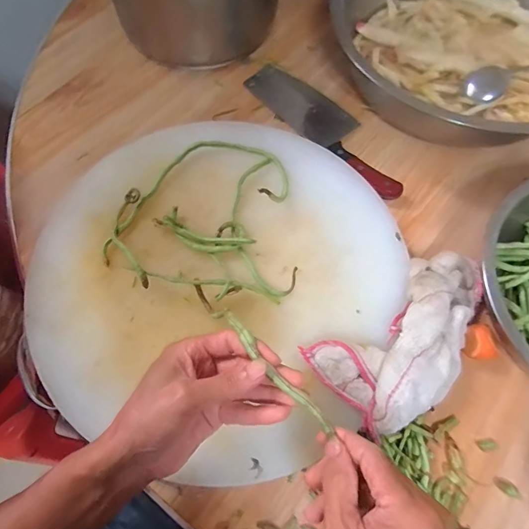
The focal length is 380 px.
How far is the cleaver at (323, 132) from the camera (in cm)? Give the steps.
Edge pixels: (251, 75), (403, 192)
Real size: about 26.4 cm
Size in pixels = sqrt((403 - 251)^2 + (192 - 75)^2) = 192 px
Distance from the camera = focal length * real size / size in pixels = 380 * 26.4 / 192 = 52.2 cm
